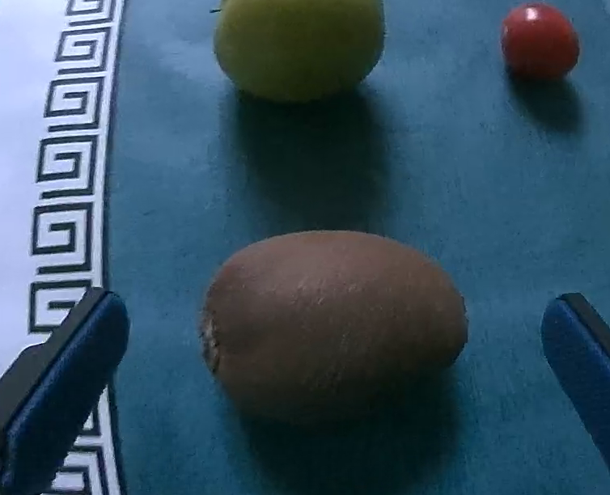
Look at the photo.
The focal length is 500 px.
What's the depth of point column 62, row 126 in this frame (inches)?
6.1
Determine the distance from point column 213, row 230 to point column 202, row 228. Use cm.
0.3
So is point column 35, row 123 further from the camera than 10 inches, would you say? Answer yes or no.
No.
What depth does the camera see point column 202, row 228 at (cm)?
15.0
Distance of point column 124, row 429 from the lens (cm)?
12.9
